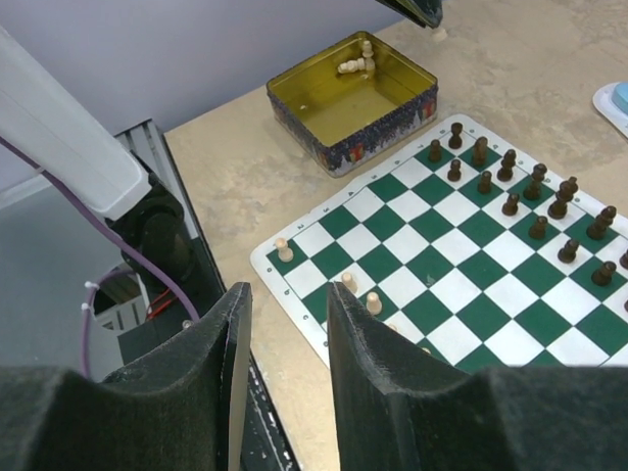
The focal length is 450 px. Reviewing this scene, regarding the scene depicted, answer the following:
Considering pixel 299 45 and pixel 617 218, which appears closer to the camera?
pixel 617 218

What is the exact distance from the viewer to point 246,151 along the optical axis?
0.625 metres

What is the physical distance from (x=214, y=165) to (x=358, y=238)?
0.803 feet

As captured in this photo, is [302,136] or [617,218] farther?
[302,136]

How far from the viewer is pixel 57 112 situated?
0.316 meters

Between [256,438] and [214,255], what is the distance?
0.220 metres

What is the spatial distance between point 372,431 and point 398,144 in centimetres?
54.2

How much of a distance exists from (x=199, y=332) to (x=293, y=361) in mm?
363

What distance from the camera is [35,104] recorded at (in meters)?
0.302

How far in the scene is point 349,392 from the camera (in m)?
0.089

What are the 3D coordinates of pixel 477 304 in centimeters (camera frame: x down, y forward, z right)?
(6.8, 44.2, 16.0)

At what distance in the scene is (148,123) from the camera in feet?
2.287

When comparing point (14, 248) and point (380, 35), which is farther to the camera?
point (380, 35)

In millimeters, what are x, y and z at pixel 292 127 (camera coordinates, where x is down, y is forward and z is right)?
(-144, 593, -29)

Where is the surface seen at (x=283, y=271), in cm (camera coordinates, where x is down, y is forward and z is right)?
(4.1, 50.3, -3.6)

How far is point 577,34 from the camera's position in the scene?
63.6 cm

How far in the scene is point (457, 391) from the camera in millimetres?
41

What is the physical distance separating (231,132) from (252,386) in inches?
14.88

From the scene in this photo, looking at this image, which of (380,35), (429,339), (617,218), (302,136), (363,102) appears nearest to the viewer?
(429,339)

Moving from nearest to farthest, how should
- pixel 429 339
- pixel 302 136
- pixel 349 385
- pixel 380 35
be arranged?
pixel 349 385, pixel 429 339, pixel 302 136, pixel 380 35

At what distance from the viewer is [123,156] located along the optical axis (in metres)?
0.376

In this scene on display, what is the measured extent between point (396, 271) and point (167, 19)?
459mm

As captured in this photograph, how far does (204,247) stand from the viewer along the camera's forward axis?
543 mm
